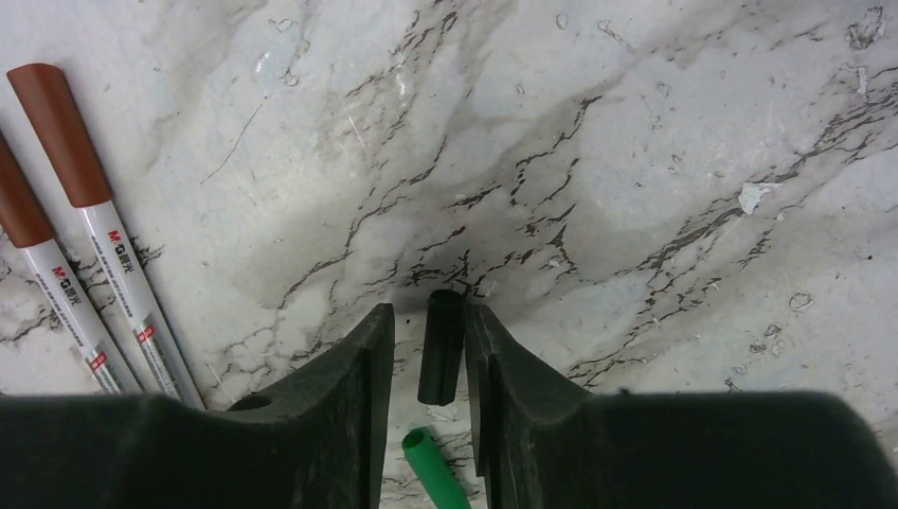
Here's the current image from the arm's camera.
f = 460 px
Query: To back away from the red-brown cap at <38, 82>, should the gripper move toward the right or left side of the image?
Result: right
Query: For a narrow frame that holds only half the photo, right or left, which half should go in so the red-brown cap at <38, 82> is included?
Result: left
